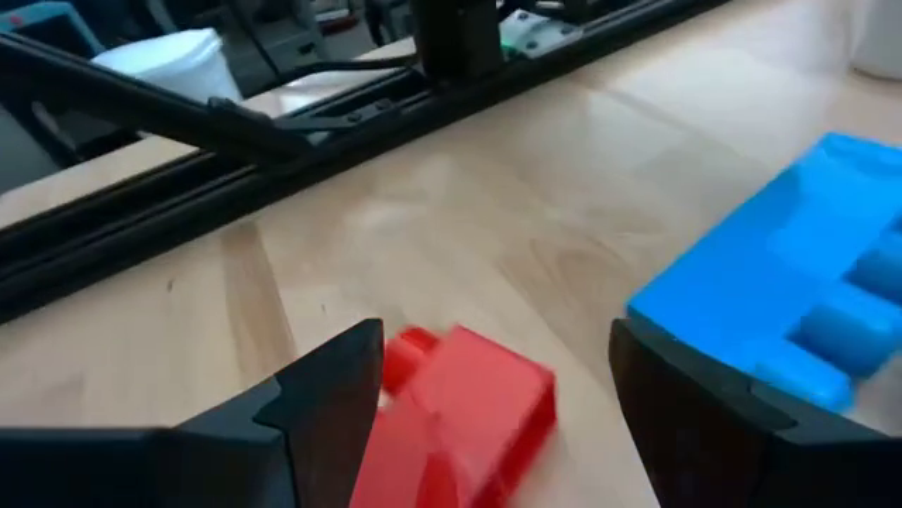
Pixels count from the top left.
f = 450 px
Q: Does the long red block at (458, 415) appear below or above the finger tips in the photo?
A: below
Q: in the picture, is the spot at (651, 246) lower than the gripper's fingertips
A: no
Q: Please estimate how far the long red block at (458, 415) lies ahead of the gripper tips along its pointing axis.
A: 1.2 cm
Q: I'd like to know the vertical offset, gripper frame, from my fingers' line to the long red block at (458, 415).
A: down 3.4 cm
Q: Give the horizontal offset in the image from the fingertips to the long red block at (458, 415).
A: left 0.9 cm
